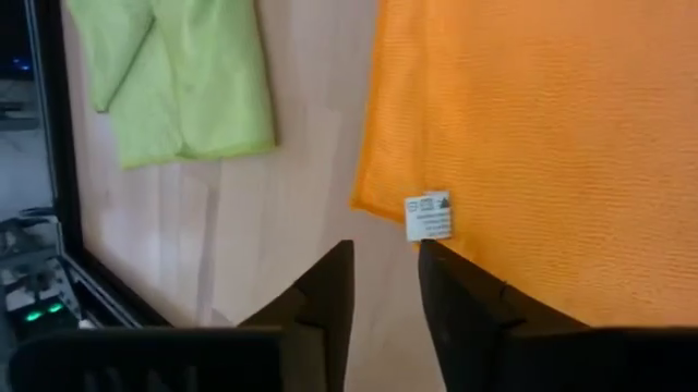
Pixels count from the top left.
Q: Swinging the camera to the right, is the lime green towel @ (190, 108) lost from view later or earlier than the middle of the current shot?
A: earlier
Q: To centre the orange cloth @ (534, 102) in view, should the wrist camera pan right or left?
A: right
